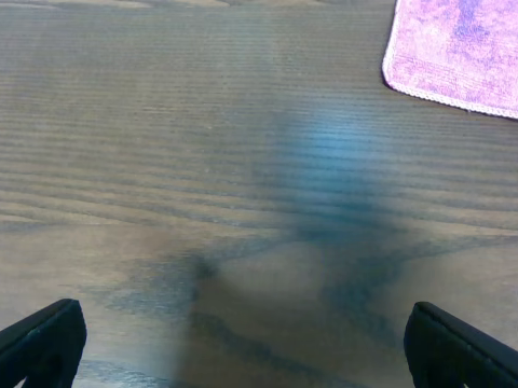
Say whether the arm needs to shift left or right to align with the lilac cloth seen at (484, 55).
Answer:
right
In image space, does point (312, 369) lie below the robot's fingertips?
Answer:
yes
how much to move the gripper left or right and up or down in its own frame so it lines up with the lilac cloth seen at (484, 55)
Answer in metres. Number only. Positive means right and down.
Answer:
(0.159, -0.054)
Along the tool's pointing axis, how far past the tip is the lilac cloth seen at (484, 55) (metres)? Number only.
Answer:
0.173
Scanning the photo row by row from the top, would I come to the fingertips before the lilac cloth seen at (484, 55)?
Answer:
no
